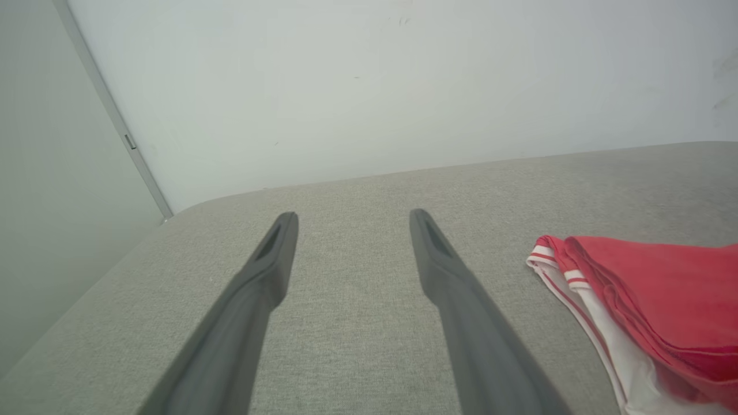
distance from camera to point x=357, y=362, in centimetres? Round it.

21 centimetres.

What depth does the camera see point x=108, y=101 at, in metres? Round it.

0.62 metres.

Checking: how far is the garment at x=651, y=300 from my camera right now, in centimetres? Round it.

18 centimetres.

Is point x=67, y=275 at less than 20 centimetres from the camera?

No.

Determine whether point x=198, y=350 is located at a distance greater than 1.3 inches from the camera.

Yes.

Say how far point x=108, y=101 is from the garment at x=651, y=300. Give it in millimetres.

941 millimetres.

